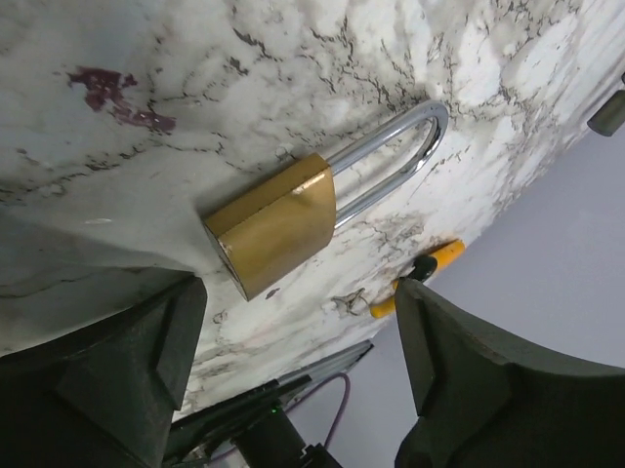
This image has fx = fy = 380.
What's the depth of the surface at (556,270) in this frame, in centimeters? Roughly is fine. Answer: 56 cm
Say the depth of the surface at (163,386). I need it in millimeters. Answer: 112 mm
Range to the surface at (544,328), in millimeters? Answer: 560 mm
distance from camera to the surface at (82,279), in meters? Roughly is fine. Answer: 0.11 m
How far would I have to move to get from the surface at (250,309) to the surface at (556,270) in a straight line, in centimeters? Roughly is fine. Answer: 52 cm
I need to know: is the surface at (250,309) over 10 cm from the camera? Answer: Yep
